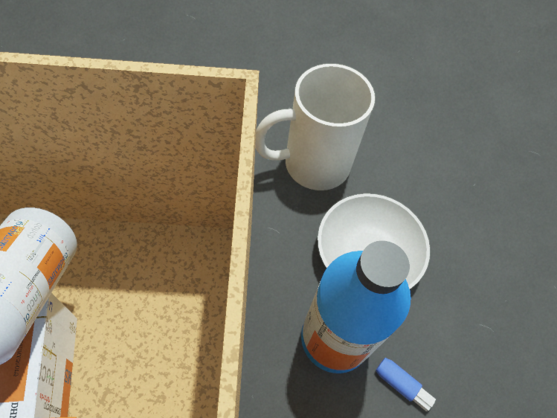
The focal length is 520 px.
How far is the mug near column 317, row 140 from the bottle near column 357, row 306?
A: 185 mm B: 305 mm C: 68 mm D: 112 mm
A
How far away from the viewer does the plug near column 404, row 384 sit?
A: 446 mm B: 306 mm C: 210 mm D: 650 mm
A
Can you estimate how far the spot at column 285, row 88 is from the plug near column 404, row 384?
A: 346 mm B: 679 mm
A
How far is the mug near column 317, row 140 from me, looking through this camera?
A: 992 mm B: 469 mm
B
What's the straight distance from the spot at column 280, row 126 over to the spot at column 132, row 251?
A: 428 mm B: 1745 mm C: 865 mm D: 212 mm
D
how far away is the spot at column 132, row 251 from the camera in this shot
A: 495 mm B: 1016 mm C: 709 mm D: 346 mm
A
How far is the bottle near column 357, row 306 from where the picture was taken?
A: 334 mm B: 1434 mm C: 692 mm D: 161 mm
A
How far off is the spot at column 234, row 286 from the spot at column 105, row 82?
A: 86 mm B: 165 mm C: 316 mm
B
